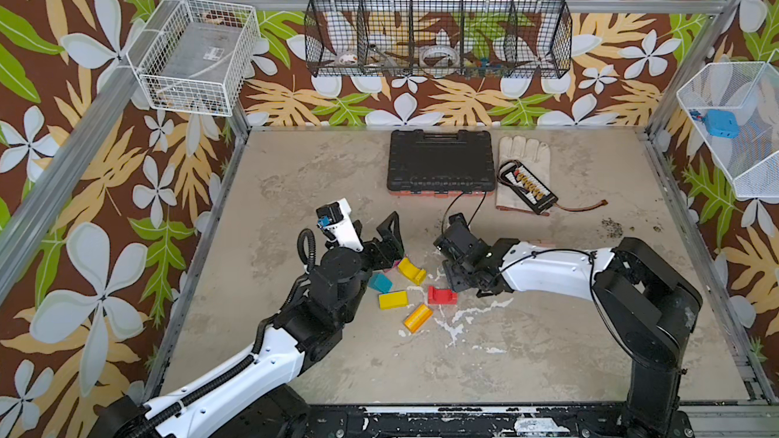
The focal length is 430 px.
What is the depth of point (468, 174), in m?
1.076
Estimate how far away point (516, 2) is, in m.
0.925
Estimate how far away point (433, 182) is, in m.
1.045
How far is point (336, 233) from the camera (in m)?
0.686
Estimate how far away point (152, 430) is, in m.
0.423
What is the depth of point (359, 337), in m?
0.864
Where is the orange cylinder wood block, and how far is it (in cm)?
(416, 320), 87.6 cm
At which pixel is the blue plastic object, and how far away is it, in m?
(720, 123), 0.875 m
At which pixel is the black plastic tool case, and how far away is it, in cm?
(462, 161), 110.3 cm
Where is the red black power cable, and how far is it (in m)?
(604, 201), 1.068 m
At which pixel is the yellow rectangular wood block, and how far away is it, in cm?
(399, 299), 90.6 cm
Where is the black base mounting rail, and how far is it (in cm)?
(326, 432), 75.0 cm
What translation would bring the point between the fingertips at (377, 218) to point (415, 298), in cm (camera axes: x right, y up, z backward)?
6.9, -18.2, -11.4
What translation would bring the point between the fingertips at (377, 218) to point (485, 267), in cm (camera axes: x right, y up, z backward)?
18.4, -6.6, 11.6
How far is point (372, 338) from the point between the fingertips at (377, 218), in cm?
26.0
